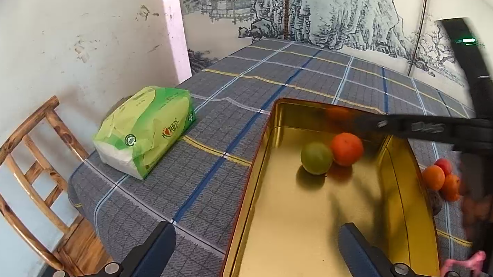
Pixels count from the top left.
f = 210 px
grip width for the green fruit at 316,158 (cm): 3.8
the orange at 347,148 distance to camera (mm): 234
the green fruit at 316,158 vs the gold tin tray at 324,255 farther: green fruit
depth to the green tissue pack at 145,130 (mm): 232
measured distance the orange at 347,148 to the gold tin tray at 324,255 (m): 0.125
